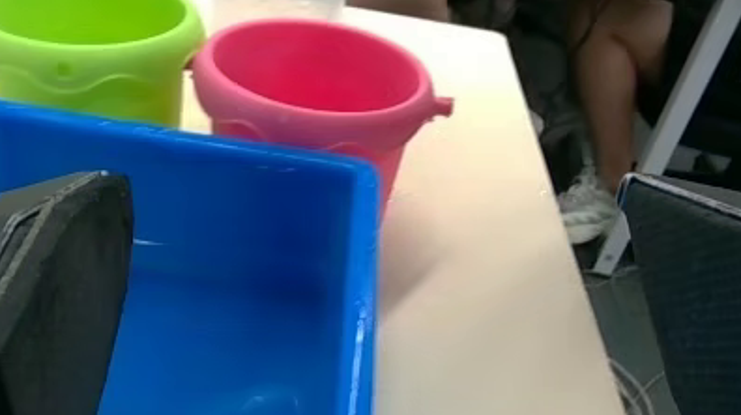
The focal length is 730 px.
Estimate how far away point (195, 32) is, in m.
0.34
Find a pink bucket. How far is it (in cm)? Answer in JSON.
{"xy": [309, 83], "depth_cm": 36.9}
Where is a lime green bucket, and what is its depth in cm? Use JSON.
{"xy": [62, 62], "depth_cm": 31.0}
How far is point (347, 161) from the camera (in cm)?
29.1
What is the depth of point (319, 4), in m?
0.41
